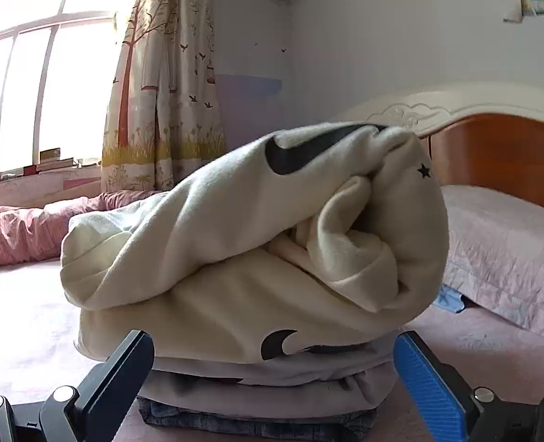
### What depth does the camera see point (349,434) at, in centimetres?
It's roughly 15.3 cm from the lens.

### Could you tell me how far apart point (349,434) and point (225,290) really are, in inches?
My estimate is 5.3 in.

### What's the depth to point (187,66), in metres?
1.148 m or so.

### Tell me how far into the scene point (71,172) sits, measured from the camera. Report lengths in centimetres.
110.7 cm or so.

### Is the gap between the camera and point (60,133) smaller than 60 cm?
Nope.

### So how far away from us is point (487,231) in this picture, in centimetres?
Maybe 32.6 cm.

